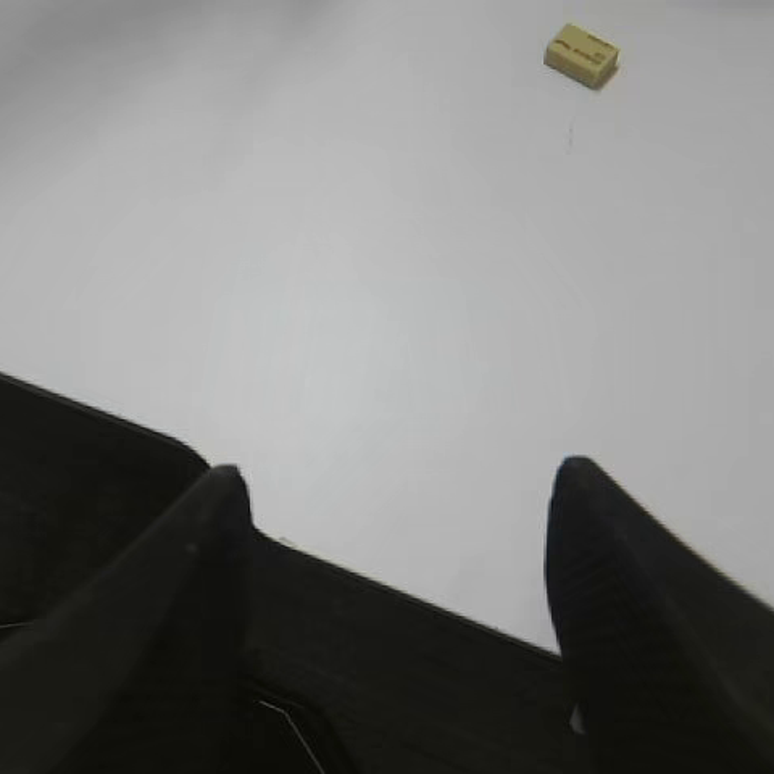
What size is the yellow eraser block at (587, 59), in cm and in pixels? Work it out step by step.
Physical size ~ 3.5 cm
Endpoints: (551, 40), (613, 73)
Size in the image = sqrt((613 - 551)**2 + (73 - 40)**2) = 70 px
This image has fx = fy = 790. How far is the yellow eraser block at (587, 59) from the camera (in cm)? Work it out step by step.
Distance = focal length * physical size / size in the image = 790 * 3.5 / 70 = 39.5 cm
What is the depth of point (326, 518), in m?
0.316
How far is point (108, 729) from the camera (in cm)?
6.6
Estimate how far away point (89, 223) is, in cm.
37.7
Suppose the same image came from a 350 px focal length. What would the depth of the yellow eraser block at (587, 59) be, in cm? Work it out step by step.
Distance = focal length * physical size / size in the image = 350 * 3.5 / 70 = 17.5 cm
